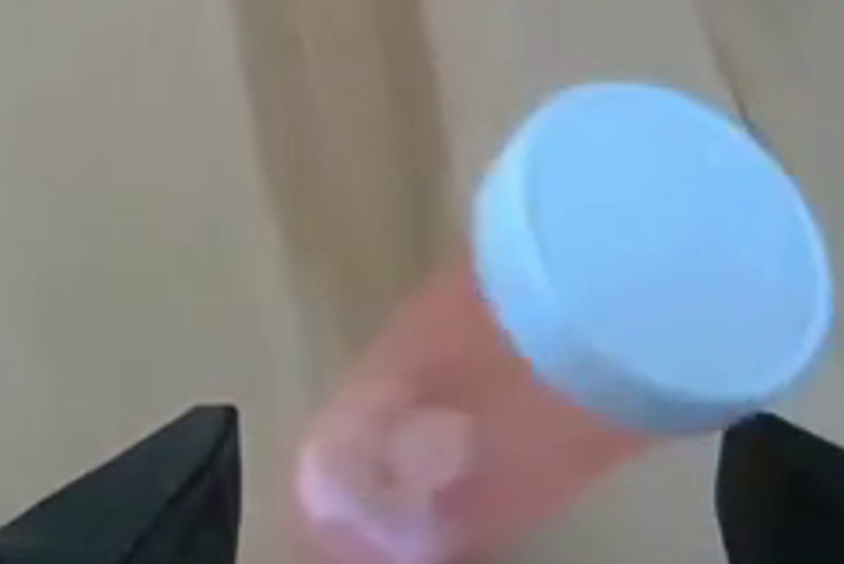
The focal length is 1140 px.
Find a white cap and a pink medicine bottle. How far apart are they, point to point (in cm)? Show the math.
White cap: pixel (646, 236), depth ≈ 8.1 cm
Pink medicine bottle: pixel (621, 324), depth ≈ 7.8 cm
Difference in the image plane ≈ 0.7 cm
Depth difference = 8.1 − 7.8 = 0.3 cm
Distance = √(difference in the image plane² + depth difference²) = √(0.7² + 0.3²) = 0.8 cm
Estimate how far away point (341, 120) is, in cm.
16.3
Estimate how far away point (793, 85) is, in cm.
20.3
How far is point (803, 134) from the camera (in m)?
0.20
